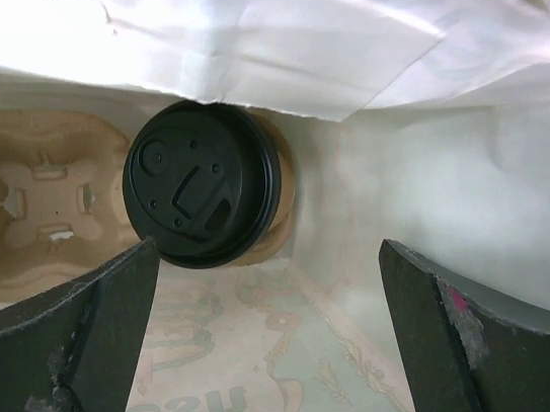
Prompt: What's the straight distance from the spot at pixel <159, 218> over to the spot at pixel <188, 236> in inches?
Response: Roughly 0.7 inches

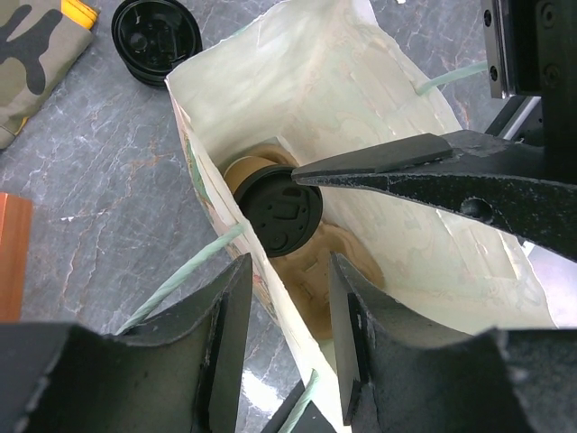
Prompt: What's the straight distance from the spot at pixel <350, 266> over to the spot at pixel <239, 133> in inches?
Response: Roughly 8.1 inches

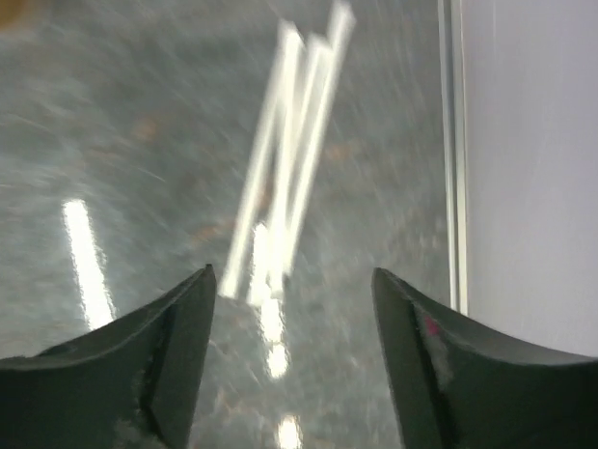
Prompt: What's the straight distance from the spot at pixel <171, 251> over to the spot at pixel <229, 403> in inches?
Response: Roughly 6.3 inches

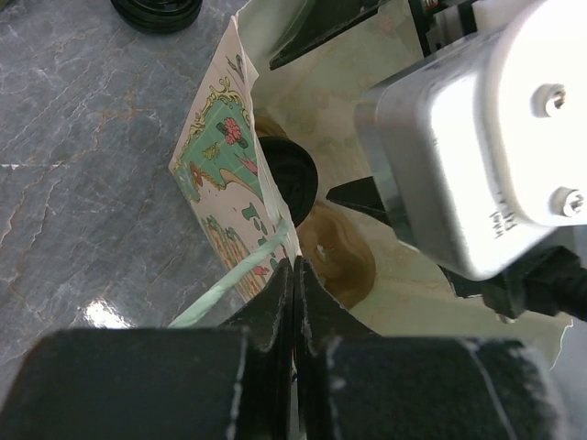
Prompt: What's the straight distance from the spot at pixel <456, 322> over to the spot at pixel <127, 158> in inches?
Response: Roughly 12.6 inches

